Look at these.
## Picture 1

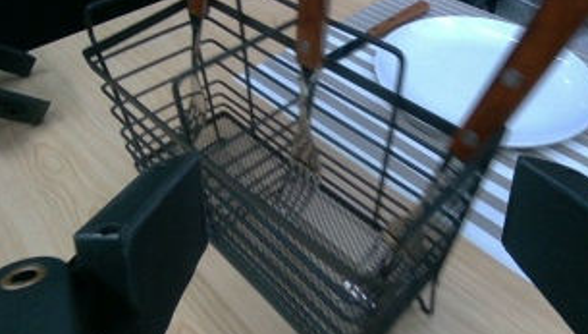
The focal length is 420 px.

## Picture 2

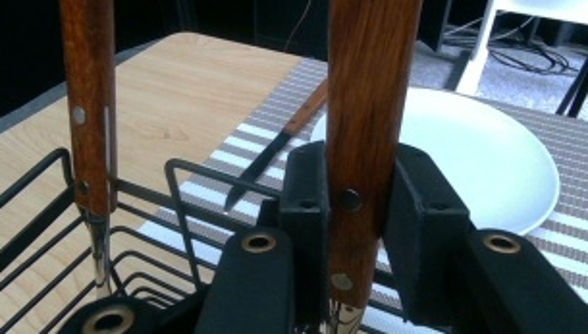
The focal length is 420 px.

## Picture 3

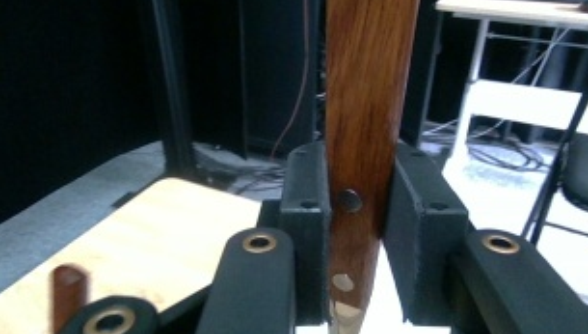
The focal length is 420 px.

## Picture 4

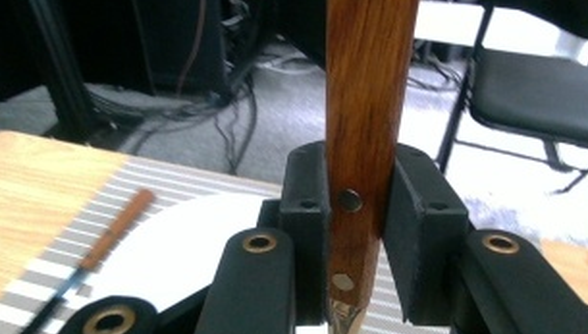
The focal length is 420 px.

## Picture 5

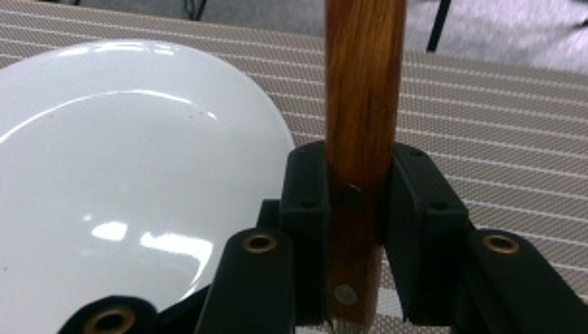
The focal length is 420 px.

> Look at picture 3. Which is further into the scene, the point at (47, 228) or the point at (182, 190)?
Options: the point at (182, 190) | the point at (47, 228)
the point at (47, 228)
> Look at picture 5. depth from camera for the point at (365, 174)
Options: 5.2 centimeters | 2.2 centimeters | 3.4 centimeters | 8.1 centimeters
8.1 centimeters
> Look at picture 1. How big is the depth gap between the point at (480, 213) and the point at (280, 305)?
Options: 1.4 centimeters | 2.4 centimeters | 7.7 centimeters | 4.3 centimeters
4.3 centimeters
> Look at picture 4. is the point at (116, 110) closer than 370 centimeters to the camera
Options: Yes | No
Yes
